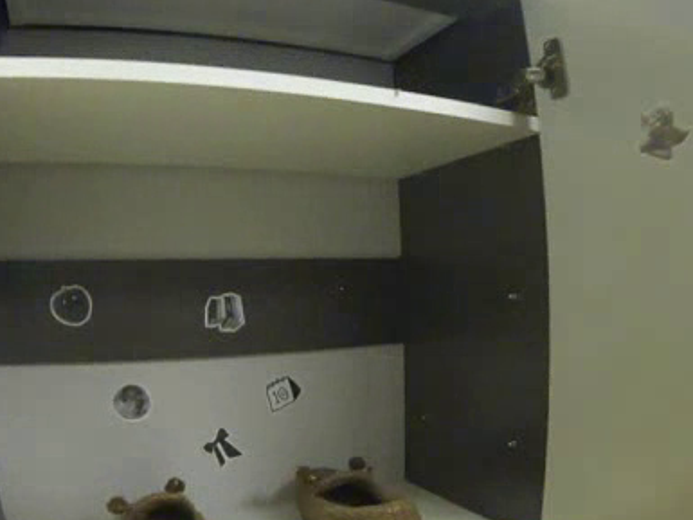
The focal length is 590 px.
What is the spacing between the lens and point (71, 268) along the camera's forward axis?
1.785 feet

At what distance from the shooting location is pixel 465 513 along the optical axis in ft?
1.846

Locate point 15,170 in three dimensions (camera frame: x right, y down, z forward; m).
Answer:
(-0.346, -0.110, 0.525)

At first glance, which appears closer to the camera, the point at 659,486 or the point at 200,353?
the point at 659,486

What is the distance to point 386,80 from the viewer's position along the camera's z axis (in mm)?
720

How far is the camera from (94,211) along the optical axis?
0.559m

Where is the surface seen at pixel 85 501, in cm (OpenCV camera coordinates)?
(-28.2, 29.1, 52.3)

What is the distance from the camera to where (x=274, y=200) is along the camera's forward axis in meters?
0.641

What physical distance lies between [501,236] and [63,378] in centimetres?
46.9

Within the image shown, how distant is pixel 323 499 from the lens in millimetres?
499

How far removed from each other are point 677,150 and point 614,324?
158mm

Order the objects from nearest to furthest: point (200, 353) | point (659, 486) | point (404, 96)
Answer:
point (659, 486), point (404, 96), point (200, 353)

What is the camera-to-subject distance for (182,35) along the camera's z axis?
2.001 ft

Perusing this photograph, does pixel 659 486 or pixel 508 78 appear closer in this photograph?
pixel 659 486

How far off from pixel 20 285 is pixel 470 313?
465 millimetres

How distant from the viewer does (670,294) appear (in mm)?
364

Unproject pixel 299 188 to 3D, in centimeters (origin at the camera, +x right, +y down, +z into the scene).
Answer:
(-5.4, -9.4, 65.4)

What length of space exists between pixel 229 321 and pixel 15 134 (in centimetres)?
31.3

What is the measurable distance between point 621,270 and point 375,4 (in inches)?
15.49

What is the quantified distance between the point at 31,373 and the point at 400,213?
47.2 centimetres

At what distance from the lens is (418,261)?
666mm

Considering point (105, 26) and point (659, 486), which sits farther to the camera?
point (105, 26)

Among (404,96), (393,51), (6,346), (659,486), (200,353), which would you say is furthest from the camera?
(393,51)
